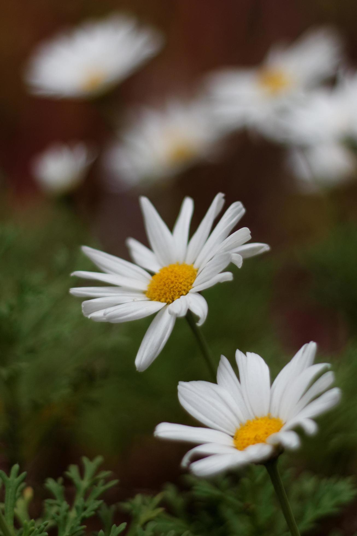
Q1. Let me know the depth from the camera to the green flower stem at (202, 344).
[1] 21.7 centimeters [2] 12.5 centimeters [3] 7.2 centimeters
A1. [1] 21.7 centimeters

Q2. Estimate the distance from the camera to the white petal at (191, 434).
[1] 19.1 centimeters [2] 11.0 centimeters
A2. [1] 19.1 centimeters

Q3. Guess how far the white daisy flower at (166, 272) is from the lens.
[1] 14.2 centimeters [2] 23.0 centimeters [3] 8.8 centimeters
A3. [2] 23.0 centimeters

